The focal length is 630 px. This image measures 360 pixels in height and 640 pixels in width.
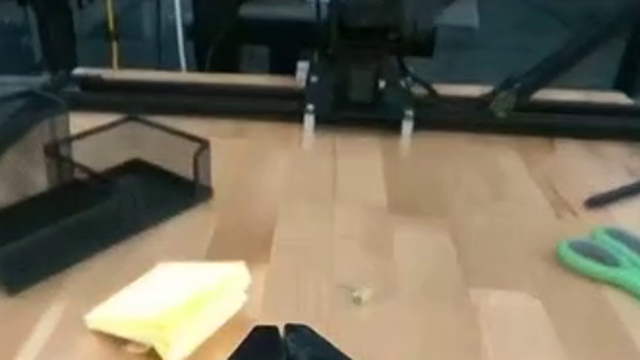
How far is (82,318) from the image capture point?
1.264ft

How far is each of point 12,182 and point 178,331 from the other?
0.20m

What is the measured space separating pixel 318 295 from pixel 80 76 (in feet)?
1.68

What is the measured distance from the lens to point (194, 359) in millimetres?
361

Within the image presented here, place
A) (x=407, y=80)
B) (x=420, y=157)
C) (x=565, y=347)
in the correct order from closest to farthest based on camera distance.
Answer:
(x=565, y=347) → (x=420, y=157) → (x=407, y=80)

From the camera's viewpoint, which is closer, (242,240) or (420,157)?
(242,240)

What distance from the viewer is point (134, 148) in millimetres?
577

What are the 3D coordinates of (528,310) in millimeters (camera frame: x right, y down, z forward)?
(137, 88, 437)

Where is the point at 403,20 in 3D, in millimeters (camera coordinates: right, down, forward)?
(44, -88, 370)

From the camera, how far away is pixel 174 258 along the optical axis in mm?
460

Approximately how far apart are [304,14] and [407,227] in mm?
540

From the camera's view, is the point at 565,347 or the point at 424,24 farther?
the point at 565,347

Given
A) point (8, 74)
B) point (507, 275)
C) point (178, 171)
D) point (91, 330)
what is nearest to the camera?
point (91, 330)

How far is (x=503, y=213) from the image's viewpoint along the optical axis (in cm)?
56.0

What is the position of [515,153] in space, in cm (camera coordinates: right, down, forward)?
(19.5, -2.5, 68.3)

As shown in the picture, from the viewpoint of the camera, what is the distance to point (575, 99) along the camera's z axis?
0.79 meters

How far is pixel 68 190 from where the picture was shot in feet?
1.58

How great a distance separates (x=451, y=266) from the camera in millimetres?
479

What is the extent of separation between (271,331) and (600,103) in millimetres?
758

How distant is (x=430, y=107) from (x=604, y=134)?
0.19 metres

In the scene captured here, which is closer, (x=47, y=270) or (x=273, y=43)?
(x=47, y=270)

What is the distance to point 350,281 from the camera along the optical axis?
450mm

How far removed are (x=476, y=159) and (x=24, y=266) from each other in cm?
44.7
